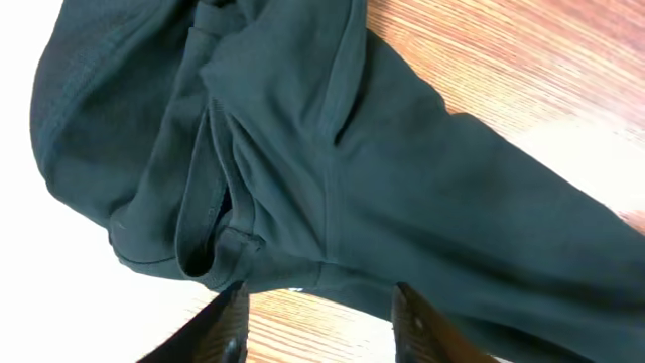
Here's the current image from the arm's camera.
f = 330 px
### Depth to the surface at (593, 282), please. Use m.
0.254 metres

### Depth to the surface at (87, 94), please. Use m.
0.189 metres

### Depth to the surface at (541, 21), please. Use m.
0.207 metres

### Depth to the surface at (103, 329), please. Use m.
0.235 metres

### Depth to the surface at (439, 47), please. Use m.
0.206 metres

